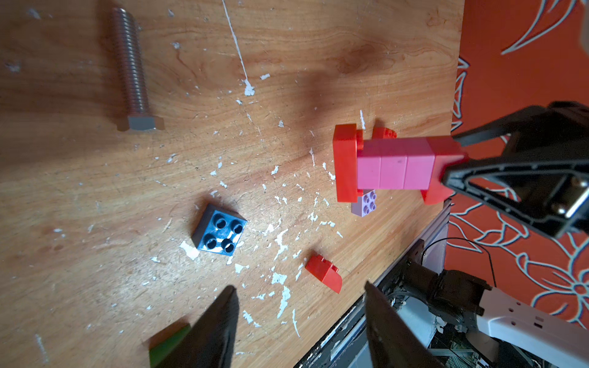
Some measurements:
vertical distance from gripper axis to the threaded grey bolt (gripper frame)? up by 6 centimetres
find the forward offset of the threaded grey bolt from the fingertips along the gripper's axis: around 6 centimetres
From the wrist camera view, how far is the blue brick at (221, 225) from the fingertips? around 10 centimetres
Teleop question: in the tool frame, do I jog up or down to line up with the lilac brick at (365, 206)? down
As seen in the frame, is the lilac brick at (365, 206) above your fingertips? yes
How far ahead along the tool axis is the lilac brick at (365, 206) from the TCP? around 19 centimetres
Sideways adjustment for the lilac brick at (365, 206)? right by 10 centimetres
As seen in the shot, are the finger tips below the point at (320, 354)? no
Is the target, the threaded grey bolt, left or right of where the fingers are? left
